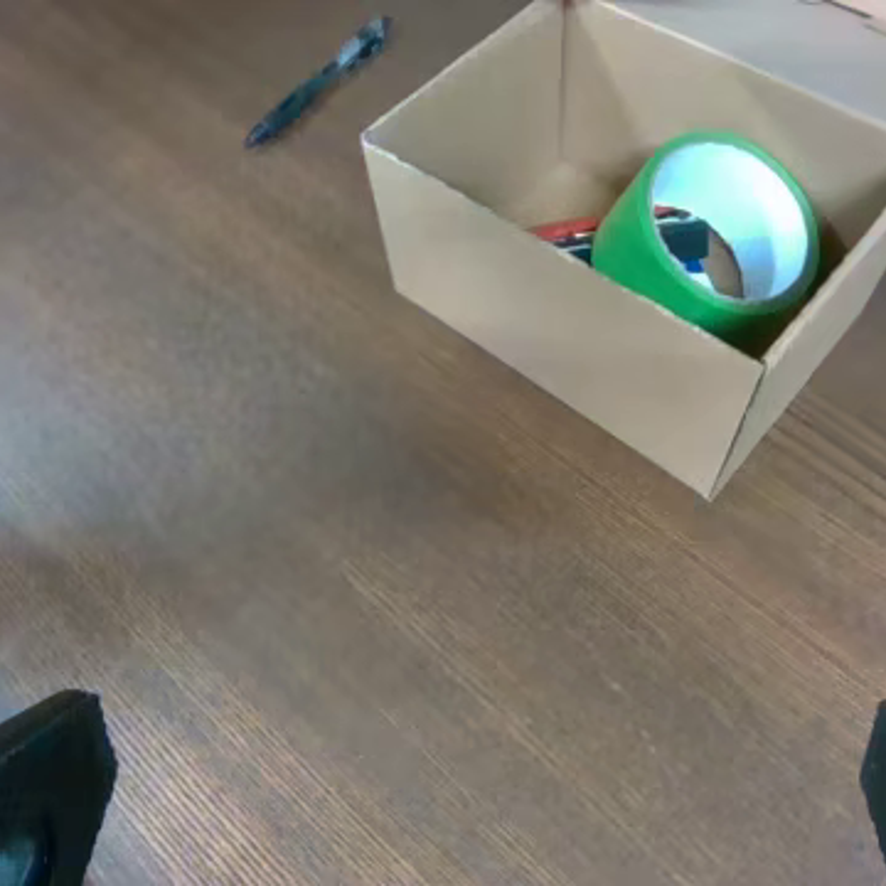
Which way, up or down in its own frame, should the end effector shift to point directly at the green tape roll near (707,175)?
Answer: up
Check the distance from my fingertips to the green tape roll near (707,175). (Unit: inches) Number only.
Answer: 12.9
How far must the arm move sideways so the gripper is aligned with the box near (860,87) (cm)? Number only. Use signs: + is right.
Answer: 15.6
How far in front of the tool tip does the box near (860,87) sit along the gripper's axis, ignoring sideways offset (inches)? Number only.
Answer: 11.8
